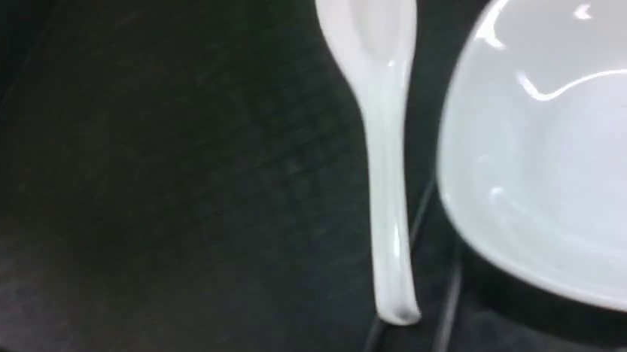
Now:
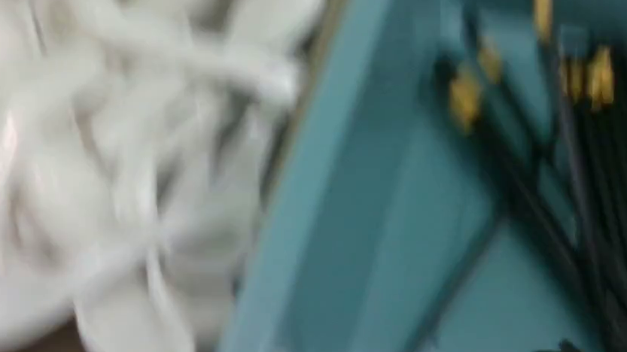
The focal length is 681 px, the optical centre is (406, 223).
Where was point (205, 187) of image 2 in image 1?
out of view
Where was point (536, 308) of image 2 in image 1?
out of view
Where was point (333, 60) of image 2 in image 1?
out of view
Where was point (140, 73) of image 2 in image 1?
out of view
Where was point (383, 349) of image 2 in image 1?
out of view
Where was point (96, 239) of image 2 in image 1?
out of view
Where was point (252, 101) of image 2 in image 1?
out of view
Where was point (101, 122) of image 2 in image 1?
out of view
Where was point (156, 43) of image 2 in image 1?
out of view
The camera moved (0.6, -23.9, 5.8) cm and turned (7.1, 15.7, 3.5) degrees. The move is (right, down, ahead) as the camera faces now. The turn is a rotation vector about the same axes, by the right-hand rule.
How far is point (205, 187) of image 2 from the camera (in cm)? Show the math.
In image 1: out of view, so can't triangulate
Estimated depth: about 30.4 cm
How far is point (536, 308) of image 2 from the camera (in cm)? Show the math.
In image 1: out of view, so can't triangulate
Estimated depth: about 32.4 cm
